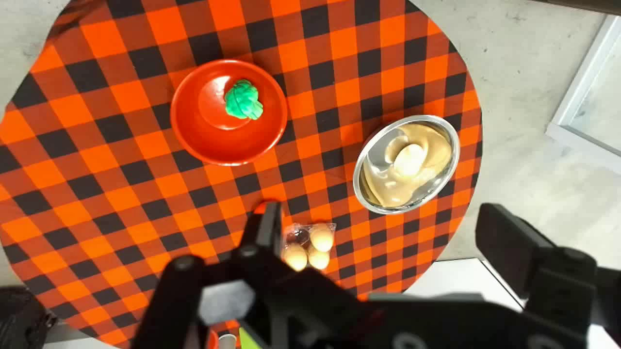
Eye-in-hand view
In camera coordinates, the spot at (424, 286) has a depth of 2.02 m.
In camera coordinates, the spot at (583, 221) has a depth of 2.23 m.
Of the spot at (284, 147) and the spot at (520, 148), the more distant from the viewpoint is the spot at (520, 148).
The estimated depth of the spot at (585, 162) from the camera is 1.93 m.
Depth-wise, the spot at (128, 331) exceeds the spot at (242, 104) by 0.27 m.
